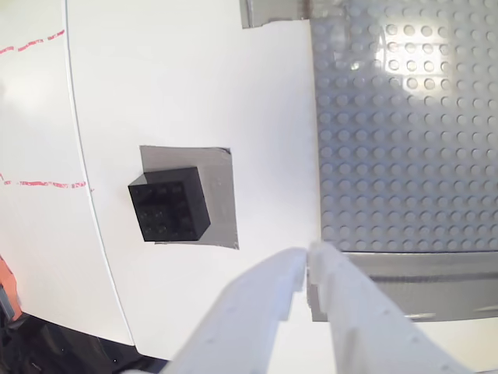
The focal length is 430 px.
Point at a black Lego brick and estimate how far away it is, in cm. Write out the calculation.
Location: (168, 200)
Edge pixels: (161, 170), (178, 241)
Size in the image = √((178 − 161)² + (241 − 170)²) = 73 px
Actual size ≈ 3.7 cm
Depth = focal length × actual size / size in the image = 430 × 3.7 / 73 = 21.8 cm
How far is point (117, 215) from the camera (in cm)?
23.6
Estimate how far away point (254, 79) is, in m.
0.194
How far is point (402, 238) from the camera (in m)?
0.204
